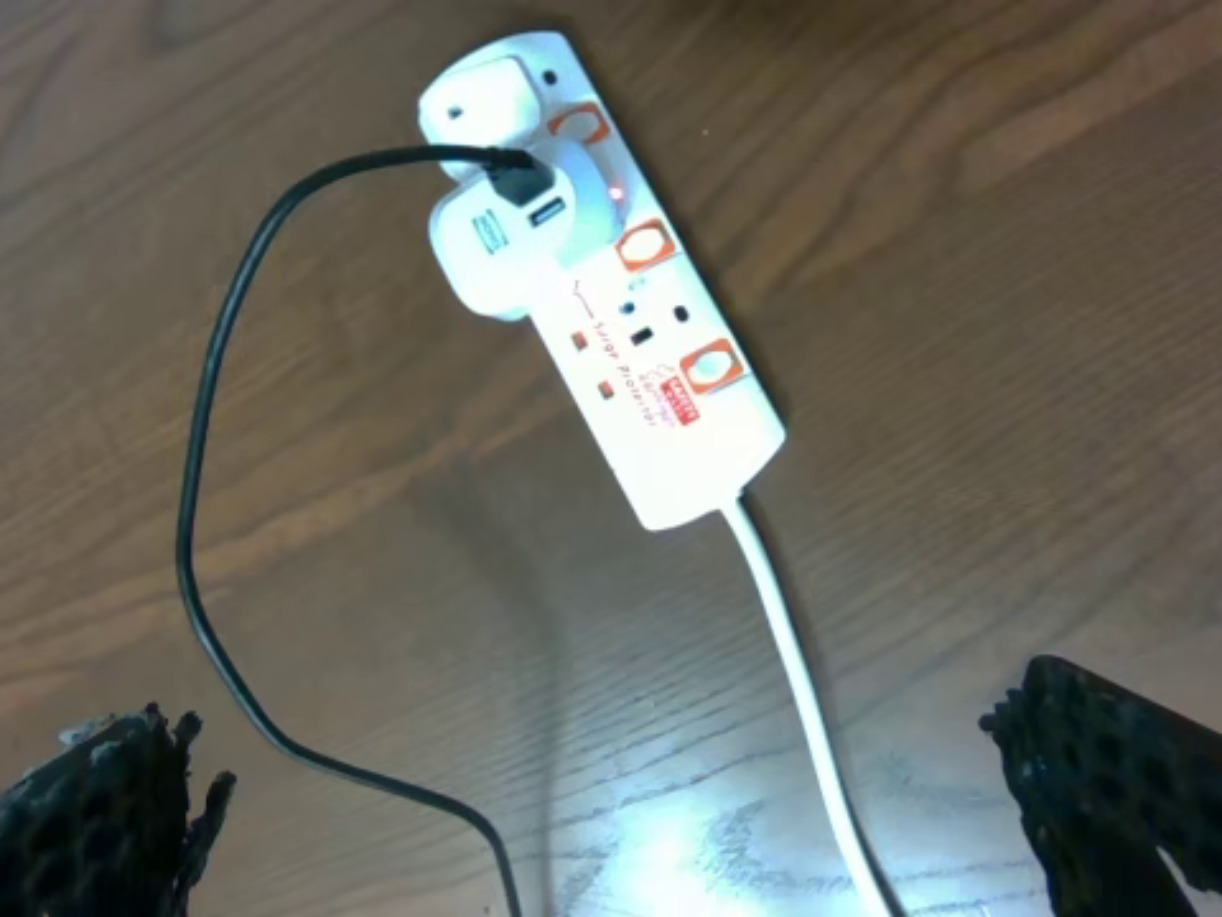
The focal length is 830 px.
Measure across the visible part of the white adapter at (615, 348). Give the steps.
Real size ≈ 20.6 cm
Edges: (453, 63), (707, 511)
Size in pixels = √((707 - 453)² + (511 - 63)²) = 515 px
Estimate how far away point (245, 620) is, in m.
0.40
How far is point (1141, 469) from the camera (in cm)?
30.0
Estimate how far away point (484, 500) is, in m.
0.36
